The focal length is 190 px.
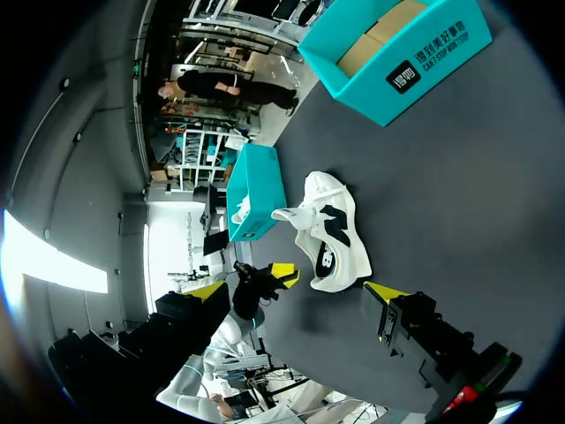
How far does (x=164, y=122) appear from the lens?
7.495ft

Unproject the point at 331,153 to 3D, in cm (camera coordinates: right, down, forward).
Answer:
(9.2, -16.9, 46.3)

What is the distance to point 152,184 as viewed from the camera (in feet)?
13.662

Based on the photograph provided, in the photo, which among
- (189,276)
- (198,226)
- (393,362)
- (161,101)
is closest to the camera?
(393,362)

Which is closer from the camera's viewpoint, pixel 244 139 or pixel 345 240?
pixel 345 240

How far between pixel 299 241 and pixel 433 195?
279mm

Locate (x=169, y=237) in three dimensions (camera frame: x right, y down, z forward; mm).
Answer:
(-3340, 514, 4021)

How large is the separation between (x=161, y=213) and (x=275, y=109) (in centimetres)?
404.4

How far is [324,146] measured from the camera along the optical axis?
0.486m

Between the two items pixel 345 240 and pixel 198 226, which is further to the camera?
pixel 198 226

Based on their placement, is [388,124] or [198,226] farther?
[198,226]

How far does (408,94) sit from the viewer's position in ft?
0.763

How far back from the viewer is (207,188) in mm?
4385

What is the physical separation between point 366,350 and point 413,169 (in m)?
0.409

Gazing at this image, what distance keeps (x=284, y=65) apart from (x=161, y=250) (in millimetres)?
4987

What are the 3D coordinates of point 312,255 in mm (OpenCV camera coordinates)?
(34, 83, 396)

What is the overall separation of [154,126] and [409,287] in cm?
403.0

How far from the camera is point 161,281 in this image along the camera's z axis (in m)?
3.581

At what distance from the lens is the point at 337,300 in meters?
0.436

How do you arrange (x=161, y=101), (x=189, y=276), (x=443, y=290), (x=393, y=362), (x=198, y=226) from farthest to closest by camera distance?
(x=198, y=226) > (x=161, y=101) > (x=189, y=276) > (x=393, y=362) > (x=443, y=290)

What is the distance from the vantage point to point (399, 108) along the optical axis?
0.266 metres

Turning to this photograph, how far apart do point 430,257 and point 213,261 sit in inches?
84.43

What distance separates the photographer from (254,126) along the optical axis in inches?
121.95
